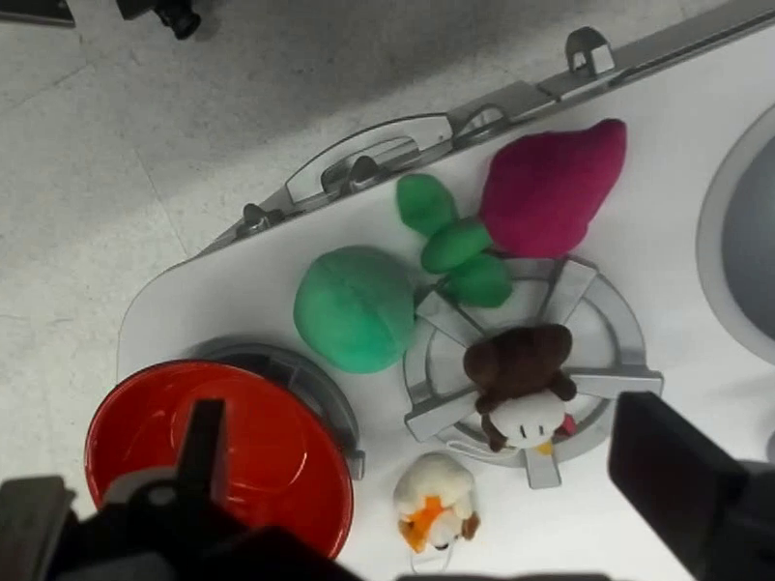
Q: How broad is the green ball-like toy at <354, 312>?
A: 0.065 m.
Q: Which one is closer to the lens, the red bowl at <289, 486> or the green ball-like toy at <354, 312>, in this image?
A: The green ball-like toy.
